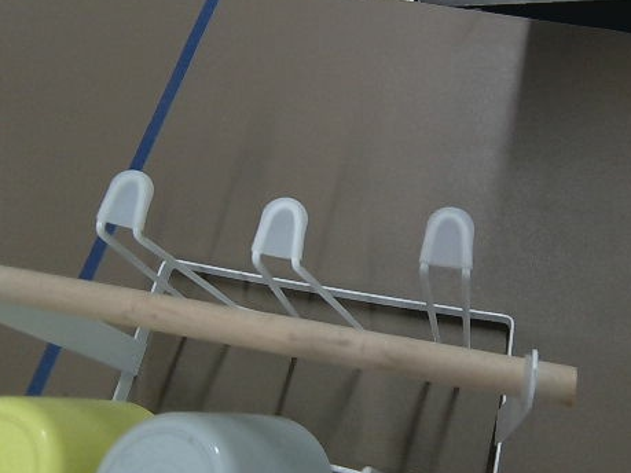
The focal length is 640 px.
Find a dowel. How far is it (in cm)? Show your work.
Location: (127, 307)
Edge pixels: (240, 345), (246, 310)
Size in pixels = sqrt((246 - 240)^2 + (345 - 310)^2) = 36 px
True size ≈ 1.2 cm
Distance = focal length * true size / size in pixels = 640 * 1.2 / 36 = 21.3 cm
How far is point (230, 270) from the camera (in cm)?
40.7
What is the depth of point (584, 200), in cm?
42.7
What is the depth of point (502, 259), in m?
0.41
